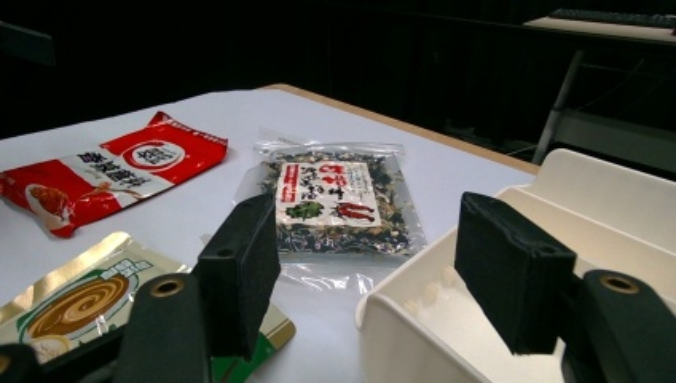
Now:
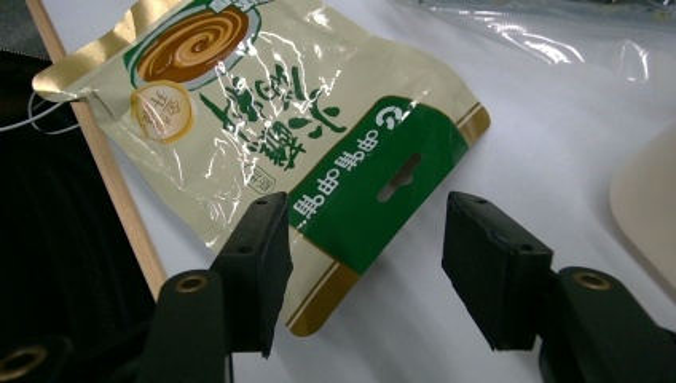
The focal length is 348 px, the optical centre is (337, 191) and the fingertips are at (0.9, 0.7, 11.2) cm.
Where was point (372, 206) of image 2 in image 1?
out of view
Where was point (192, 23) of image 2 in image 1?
[83, 289]
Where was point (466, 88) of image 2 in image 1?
[278, 310]
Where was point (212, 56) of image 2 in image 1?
[96, 311]
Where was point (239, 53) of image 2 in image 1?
[119, 306]
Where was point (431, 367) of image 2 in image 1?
out of view
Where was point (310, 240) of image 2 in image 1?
out of view
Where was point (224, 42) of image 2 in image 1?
[107, 299]
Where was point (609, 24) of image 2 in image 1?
[348, 265]
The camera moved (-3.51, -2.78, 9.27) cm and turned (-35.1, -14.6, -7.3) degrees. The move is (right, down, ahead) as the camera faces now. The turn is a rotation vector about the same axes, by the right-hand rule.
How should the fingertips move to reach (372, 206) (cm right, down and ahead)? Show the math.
Match in image 1: out of view, so can't triangulate
Estimated depth ~ 13.4 cm
Right of the camera = (x - centre x) * depth / focal length = (372 - 337) * 13.4 / 348 = 1.3 cm
Down from the camera = (y - centre y) * depth / focal length = (206 - 191) * 13.4 / 348 = 0.6 cm
From the fingertips = (right, down, depth) - fingertips = (1.3, 0.6, 13.4) - (0.9, 0.7, 11.2) = (0.4, -0.1, 2.2) cm
Is that point where the fingertips would close? no
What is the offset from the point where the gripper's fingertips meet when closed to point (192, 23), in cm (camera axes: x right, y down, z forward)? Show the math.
Match in image 1: (83, 289)
Lens distortion: small, but the parallax is too slight for a reliable depth
Estimated depth ~ 17.1 cm
Right of the camera ~ -7.2 cm
Down from the camera ~ -8.4 cm
From the fingertips = (right, down, depth) - fingertips = (-7.2, -8.4, 17.1) - (0.9, 0.7, 11.2) = (-8.1, -9.1, 5.9) cm
Is that point where the fingertips would close? no
